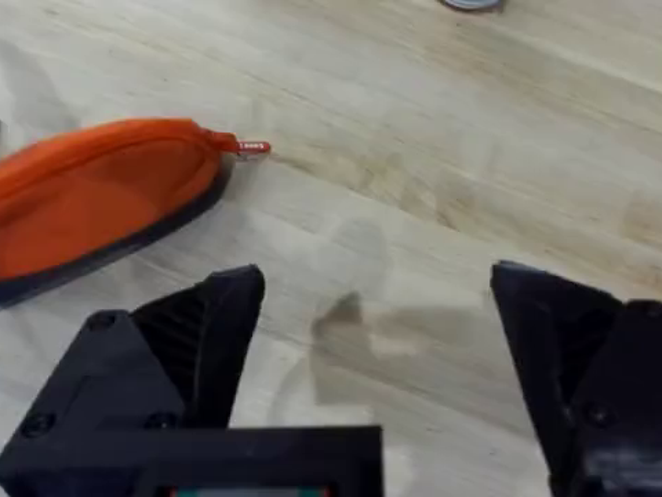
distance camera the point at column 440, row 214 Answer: 41.8 centimeters, roughly.
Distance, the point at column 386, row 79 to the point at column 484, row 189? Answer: 12.9 centimeters
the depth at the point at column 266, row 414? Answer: Roughly 40.4 centimeters.
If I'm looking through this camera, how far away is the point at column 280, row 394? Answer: 40.5 centimeters from the camera.
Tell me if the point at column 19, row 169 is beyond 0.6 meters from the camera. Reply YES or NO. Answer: NO
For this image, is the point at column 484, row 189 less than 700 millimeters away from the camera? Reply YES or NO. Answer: YES
